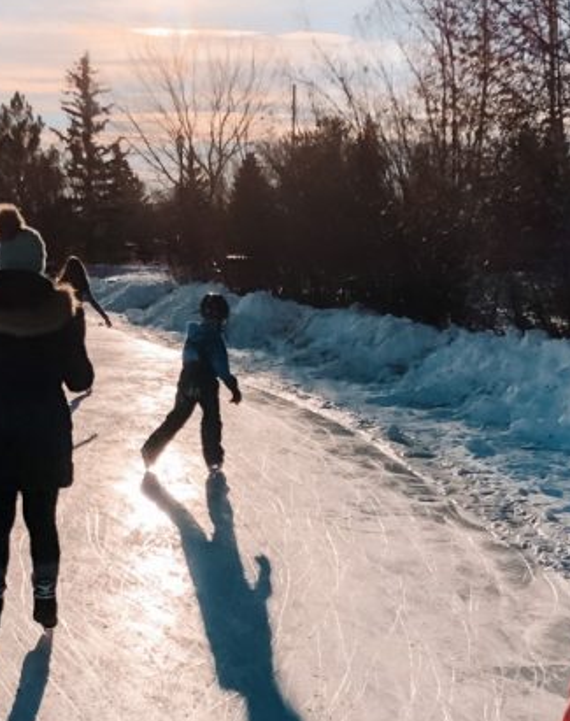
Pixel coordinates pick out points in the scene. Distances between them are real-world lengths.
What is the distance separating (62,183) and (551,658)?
3771cm

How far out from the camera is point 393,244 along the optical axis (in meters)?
15.2

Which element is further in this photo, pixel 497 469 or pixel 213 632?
pixel 497 469

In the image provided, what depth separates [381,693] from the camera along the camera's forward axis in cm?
380

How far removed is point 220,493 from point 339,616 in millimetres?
2186

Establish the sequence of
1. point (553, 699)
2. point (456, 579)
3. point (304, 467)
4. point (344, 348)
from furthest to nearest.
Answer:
point (344, 348) > point (304, 467) > point (456, 579) > point (553, 699)

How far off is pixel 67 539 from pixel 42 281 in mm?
1947

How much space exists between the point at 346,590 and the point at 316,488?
192cm

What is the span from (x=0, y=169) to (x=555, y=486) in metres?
31.4

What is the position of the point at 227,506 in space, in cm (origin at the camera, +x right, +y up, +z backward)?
(-36, -92, -633)

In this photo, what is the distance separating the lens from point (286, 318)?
1657 cm

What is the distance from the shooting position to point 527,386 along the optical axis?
31.6ft

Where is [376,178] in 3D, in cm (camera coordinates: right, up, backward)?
(143, 286, -1647)

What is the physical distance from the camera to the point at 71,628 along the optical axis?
4299mm

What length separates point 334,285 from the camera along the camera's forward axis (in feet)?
56.4

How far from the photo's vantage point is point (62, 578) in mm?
4918

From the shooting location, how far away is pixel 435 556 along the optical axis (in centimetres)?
543

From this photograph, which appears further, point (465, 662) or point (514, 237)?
point (514, 237)

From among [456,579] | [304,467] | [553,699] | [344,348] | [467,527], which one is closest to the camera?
[553,699]

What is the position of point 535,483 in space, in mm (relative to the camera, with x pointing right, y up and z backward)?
(1707, -845, -6979)

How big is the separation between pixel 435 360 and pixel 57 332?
7.95m

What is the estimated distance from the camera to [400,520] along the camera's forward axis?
6.10m

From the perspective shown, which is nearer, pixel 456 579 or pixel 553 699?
pixel 553 699
